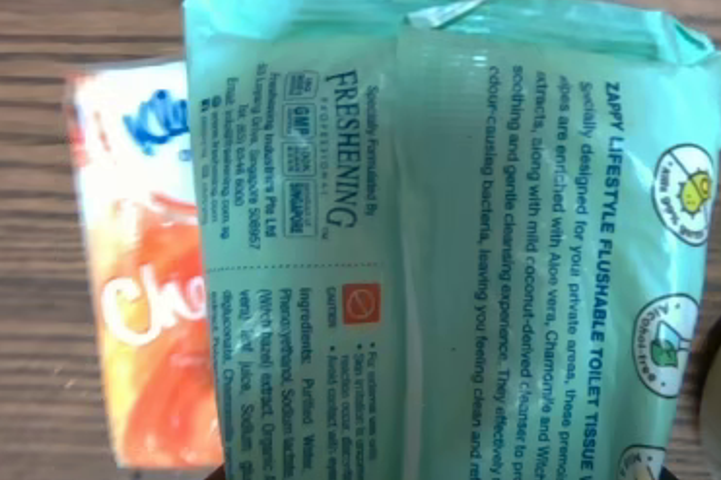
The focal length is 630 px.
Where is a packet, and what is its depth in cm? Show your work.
Position in the image: (459, 140)
Edge pixels: (208, 287), (700, 287)
Span in the image = 700 - 208 = 492 px
Actual span ≈ 5.5 cm
Depth = focal length × actual span / span in the image = 630 × 5.5 / 492 = 7.0 cm
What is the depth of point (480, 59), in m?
0.065
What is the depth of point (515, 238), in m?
0.068
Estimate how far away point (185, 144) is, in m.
0.105
